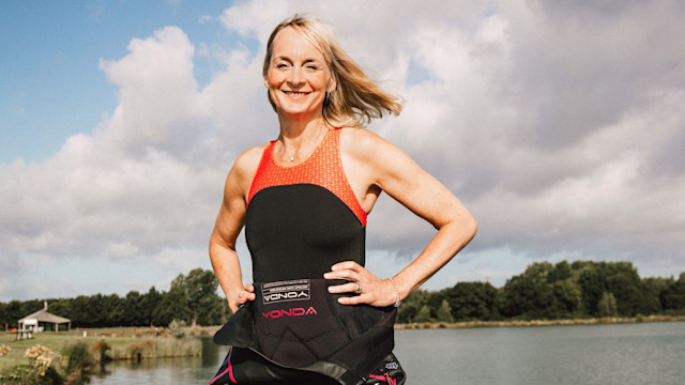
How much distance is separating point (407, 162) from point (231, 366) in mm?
1032

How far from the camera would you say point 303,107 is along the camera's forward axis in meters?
2.33

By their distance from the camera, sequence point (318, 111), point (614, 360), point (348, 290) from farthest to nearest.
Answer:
point (614, 360)
point (318, 111)
point (348, 290)

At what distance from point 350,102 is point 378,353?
44.4 inches

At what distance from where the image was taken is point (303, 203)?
2.11 metres

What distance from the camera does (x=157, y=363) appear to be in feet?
124

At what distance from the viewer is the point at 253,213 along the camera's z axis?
223 centimetres

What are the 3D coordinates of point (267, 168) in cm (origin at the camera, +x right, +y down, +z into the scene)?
(-31, -10, 235)

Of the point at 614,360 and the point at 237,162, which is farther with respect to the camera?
the point at 614,360

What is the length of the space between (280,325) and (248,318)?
0.61 ft

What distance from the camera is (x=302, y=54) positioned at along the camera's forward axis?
233cm

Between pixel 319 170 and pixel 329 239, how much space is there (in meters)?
0.29

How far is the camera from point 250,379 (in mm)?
2064

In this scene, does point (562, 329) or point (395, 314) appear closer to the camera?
point (395, 314)

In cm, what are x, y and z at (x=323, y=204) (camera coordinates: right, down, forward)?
(-7, 5, 210)

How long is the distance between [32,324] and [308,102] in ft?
269

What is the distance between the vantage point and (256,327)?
2.13 m

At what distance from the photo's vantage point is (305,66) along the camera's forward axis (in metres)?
2.35

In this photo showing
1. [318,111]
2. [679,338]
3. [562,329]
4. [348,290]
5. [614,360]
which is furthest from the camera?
[562,329]

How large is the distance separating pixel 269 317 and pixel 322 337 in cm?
23

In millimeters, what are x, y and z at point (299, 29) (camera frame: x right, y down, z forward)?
(-180, -677, 2352)

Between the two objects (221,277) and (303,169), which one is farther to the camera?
(221,277)

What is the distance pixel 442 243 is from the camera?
2.17 metres
